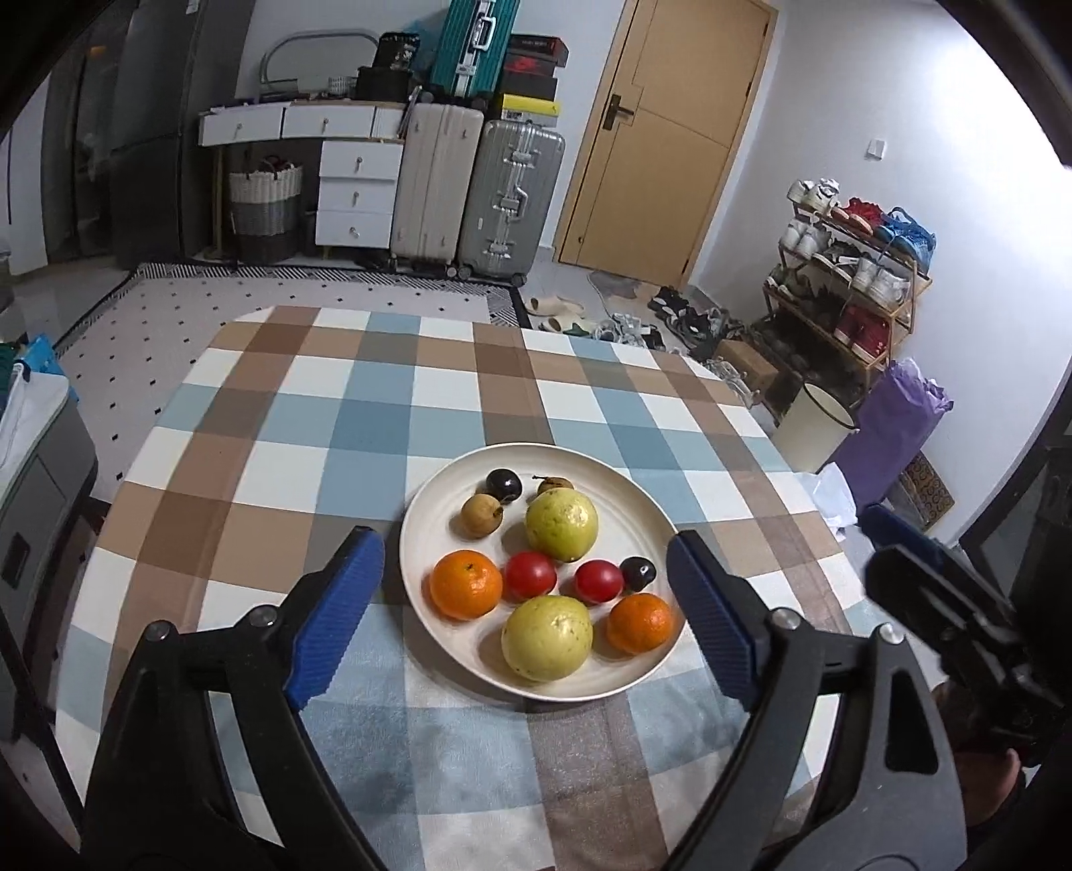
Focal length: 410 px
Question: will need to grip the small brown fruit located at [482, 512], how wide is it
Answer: approx. 2.9 cm

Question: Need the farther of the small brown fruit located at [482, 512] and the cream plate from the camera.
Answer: the cream plate

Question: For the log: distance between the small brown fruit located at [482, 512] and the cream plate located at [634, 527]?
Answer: approx. 12.6 cm

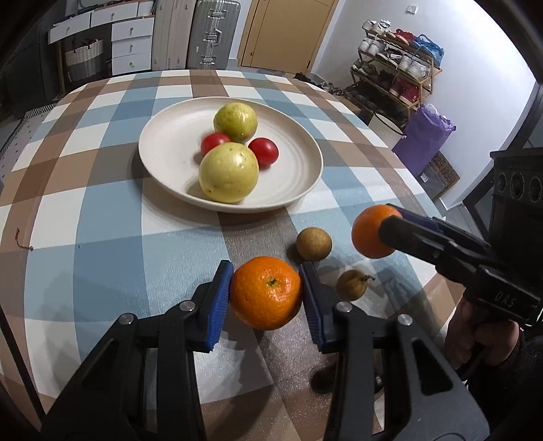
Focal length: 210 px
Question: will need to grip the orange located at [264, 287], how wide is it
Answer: approx. 3.7 cm

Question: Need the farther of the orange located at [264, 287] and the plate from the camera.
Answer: the plate

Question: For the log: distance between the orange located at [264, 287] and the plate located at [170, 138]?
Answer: approx. 19.3 cm

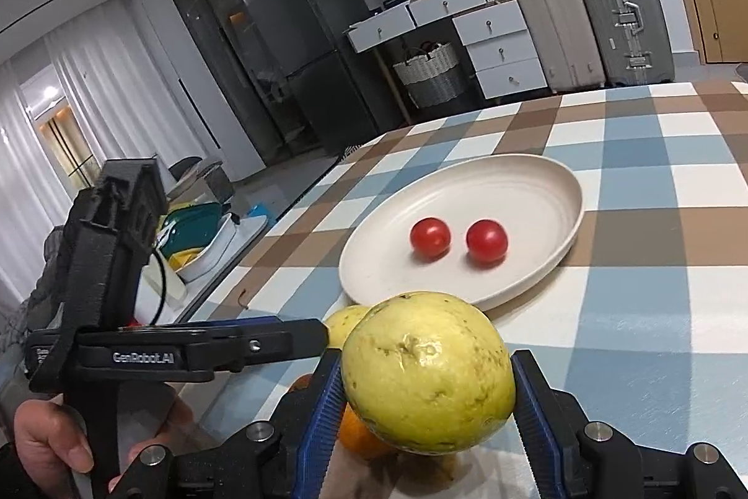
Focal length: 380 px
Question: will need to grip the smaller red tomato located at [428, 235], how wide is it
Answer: approx. 3.1 cm

